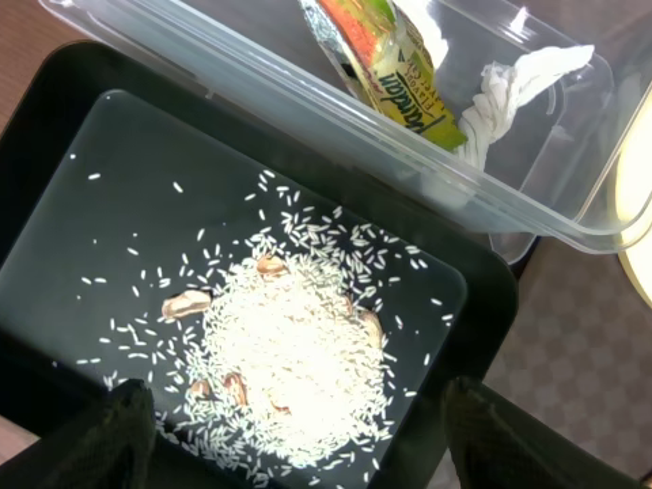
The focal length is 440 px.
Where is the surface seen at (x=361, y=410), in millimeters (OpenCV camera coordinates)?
(20, 96, 255)

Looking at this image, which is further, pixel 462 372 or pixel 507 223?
pixel 462 372

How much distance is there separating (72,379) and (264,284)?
124mm

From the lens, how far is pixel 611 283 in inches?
10.69

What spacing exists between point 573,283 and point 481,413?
0.735 feet

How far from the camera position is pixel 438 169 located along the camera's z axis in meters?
0.17

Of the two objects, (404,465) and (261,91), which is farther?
(404,465)

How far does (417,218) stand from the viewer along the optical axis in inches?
9.09

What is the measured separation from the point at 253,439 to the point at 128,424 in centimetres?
18.8

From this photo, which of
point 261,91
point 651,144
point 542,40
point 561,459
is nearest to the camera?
point 561,459

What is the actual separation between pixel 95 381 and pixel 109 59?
0.18 m

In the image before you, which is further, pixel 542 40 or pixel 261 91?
pixel 542 40

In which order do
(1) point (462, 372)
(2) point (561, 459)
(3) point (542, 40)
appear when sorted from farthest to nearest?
(3) point (542, 40) → (1) point (462, 372) → (2) point (561, 459)

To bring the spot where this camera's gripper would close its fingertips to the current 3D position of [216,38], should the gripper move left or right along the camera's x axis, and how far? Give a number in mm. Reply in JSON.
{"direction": "left", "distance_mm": 32}

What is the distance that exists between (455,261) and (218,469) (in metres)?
0.18

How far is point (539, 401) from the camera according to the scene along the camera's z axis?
26.5 centimetres

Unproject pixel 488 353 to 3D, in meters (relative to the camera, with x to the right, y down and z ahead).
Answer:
(0.083, 0.056, 0.232)

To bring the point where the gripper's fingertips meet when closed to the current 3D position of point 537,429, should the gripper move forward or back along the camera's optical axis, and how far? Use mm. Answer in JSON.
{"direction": "back", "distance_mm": 25}

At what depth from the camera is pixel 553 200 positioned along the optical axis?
0.884ft

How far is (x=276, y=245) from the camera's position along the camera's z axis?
25.6cm

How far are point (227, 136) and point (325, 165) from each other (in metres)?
0.06

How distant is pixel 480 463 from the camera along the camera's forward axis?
0.08m

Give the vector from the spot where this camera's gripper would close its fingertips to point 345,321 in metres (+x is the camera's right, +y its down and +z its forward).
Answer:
(0.018, 0.010, 0.158)

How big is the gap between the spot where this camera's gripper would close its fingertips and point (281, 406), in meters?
0.17

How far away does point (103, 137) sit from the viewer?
25.2cm

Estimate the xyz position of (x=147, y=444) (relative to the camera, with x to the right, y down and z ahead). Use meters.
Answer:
(-0.038, 0.042, 0.090)

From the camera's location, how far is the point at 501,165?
269 mm
